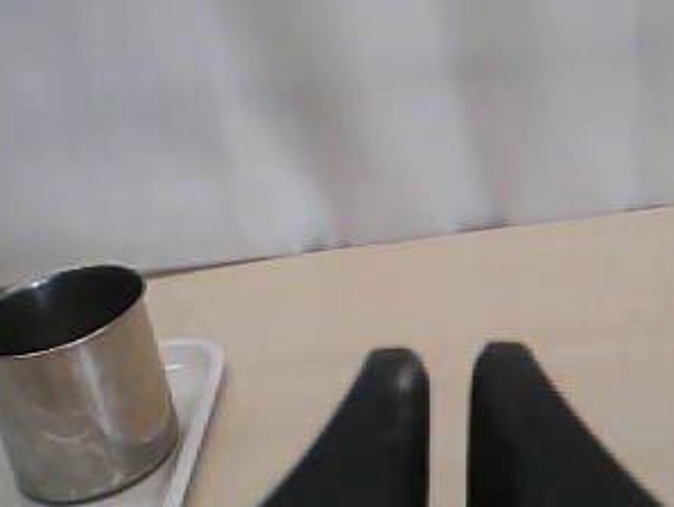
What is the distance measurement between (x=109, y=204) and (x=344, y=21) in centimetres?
19.1

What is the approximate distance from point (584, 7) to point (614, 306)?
18.7 cm

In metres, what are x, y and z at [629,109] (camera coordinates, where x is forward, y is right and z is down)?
(0.697, 0.187, -0.091)

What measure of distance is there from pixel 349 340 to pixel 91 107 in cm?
21.8

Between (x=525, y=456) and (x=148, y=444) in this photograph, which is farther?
(x=148, y=444)

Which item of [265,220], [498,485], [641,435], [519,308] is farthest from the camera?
[265,220]

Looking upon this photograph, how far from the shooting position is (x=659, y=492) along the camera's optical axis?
46.7 centimetres

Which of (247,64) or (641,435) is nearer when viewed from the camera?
(641,435)

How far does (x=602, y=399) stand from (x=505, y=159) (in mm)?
220

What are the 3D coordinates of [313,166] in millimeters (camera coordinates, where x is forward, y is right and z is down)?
(711, -15, -56)

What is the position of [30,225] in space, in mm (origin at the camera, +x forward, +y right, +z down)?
(724, -194, -19)

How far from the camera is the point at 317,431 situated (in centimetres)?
55.0

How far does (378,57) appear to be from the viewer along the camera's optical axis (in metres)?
0.679

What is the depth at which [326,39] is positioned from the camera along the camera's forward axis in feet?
2.208

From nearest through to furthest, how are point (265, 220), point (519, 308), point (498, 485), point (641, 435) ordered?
point (498, 485) → point (641, 435) → point (519, 308) → point (265, 220)

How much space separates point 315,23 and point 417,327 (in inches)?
7.63

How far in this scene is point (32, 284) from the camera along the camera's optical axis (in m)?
0.561

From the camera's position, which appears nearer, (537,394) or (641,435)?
(537,394)

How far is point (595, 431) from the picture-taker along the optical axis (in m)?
0.513

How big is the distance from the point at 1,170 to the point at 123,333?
238 mm

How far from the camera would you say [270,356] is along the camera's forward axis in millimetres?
624

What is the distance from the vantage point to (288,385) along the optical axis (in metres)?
0.591

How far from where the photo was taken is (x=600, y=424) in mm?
516
